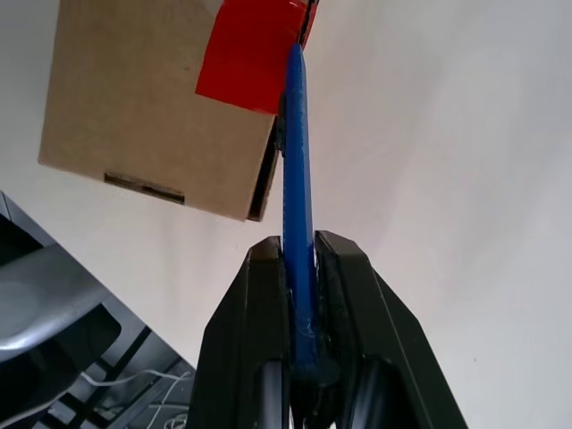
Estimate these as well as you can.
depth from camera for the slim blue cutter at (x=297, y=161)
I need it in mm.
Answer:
around 92 mm
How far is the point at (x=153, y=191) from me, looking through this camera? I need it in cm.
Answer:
around 13.7 cm
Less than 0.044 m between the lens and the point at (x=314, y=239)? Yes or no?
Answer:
no
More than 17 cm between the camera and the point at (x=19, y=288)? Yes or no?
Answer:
yes
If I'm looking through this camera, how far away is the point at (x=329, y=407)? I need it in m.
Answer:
around 0.064 m
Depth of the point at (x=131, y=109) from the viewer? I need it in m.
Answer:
around 0.130 m
